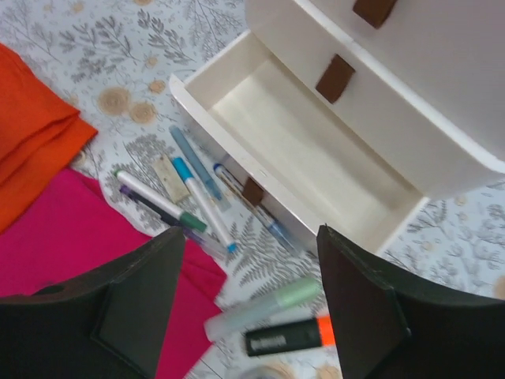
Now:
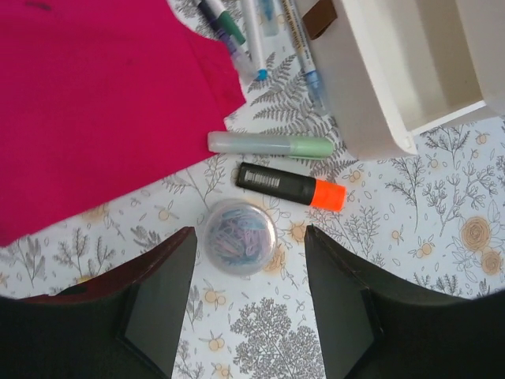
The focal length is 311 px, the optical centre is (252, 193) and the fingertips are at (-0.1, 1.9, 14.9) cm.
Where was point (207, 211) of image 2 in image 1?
out of view
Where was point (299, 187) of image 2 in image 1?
[304, 335]
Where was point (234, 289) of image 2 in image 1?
out of view
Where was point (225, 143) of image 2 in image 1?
[220, 329]
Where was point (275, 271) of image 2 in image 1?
out of view
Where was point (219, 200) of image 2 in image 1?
[240, 375]
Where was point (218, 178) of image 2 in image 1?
[230, 355]
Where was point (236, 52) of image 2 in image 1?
[202, 240]
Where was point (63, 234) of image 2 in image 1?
out of view
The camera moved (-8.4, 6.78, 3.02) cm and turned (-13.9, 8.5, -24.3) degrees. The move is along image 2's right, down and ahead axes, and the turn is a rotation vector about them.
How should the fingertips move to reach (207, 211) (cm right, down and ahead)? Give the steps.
Same point in image 1: out of view, so can't triangulate
Estimated depth ~ 29.2 cm
Right of the camera = (x - centre x) * depth / focal length = (207 - 252) * 29.2 / 311 = -4.2 cm
Down from the camera = (y - centre y) * depth / focal length = (211 - 193) * 29.2 / 311 = 1.7 cm
Offset = (right, down, depth) - fingertips = (-4.2, 1.7, 29.2) - (-0.1, 1.9, 14.9) = (-4.1, -0.2, 14.3) cm
Between the fingers? no
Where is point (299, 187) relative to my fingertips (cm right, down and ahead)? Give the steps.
Same point in image 1: (304, 335)
Lens distortion: small
Without the rotation = (304, 335) rotated by (13.9, -8.5, 24.3) degrees = (213, 252)
Parallax in x = 213 - 299 = -86 px
Pixels from centre = 213 - 252 = -39 px
Depth = (focal length * move right - pixels from centre * move ahead) / parallax = (311 * (-8.4) - (-39) * 3.02) / (-86) = (-2612.4 - (-117.78)) / (-86) = -2494.62 / (-86) = 29.0 cm
Right of the camera = (x - centre x) * depth / focal length = (299 - 252) * 29.0 / 311 = 4.4 cm
Down from the camera = (y - centre y) * depth / focal length = (187 - 193) * 29.0 / 311 = -0.6 cm
Offset = (right, down, depth) - fingertips = (4.4, -0.6, 29.0) - (-0.1, 1.9, 14.9) = (4.5, -2.5, 14.1) cm
Between the fingers? no
